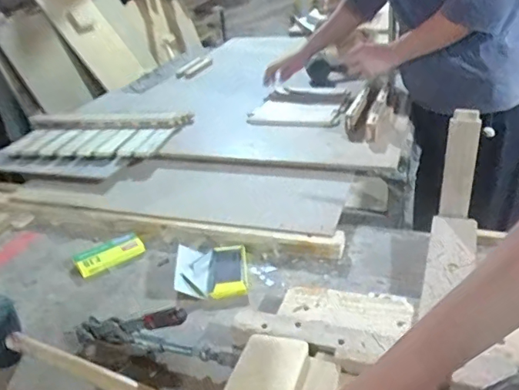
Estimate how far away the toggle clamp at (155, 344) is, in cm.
70.1
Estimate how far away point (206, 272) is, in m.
0.841
